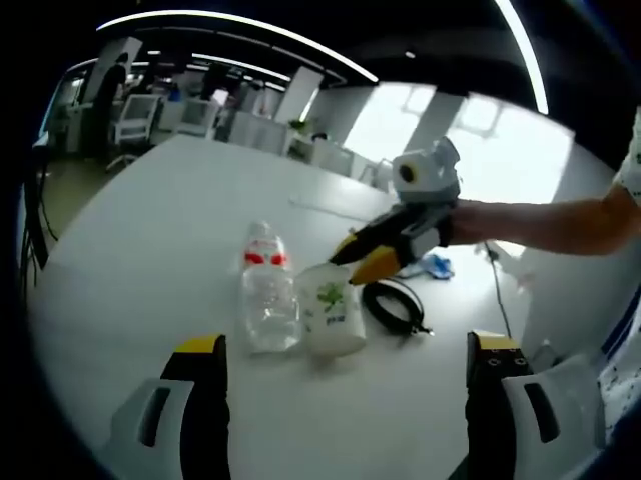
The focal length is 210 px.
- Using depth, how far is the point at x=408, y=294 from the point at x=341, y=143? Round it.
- It comes to 187 inches.
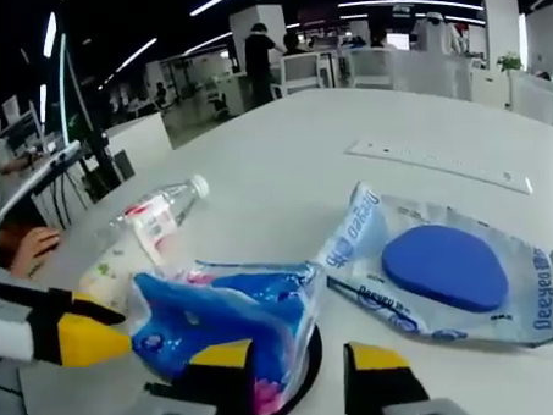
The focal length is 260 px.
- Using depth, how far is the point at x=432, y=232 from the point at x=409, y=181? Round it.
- It comes to 5 inches.
